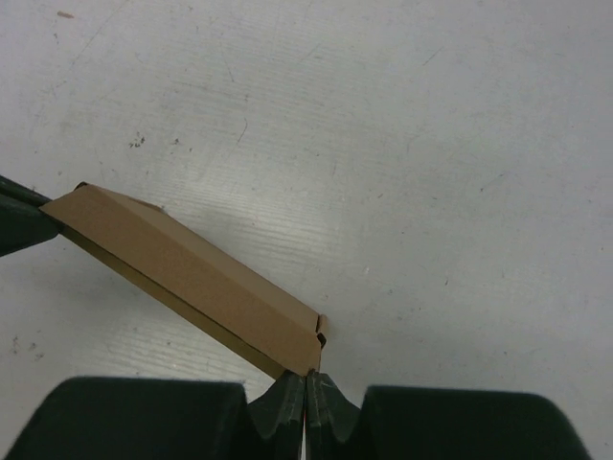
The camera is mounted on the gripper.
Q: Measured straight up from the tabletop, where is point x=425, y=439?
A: 20.7 cm
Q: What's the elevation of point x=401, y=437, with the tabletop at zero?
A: 20.7 cm
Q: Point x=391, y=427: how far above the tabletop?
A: 20.6 cm
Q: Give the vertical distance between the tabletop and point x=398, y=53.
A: 0.0 cm
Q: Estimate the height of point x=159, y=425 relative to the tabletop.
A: 20.5 cm
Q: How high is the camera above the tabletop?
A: 24.4 cm
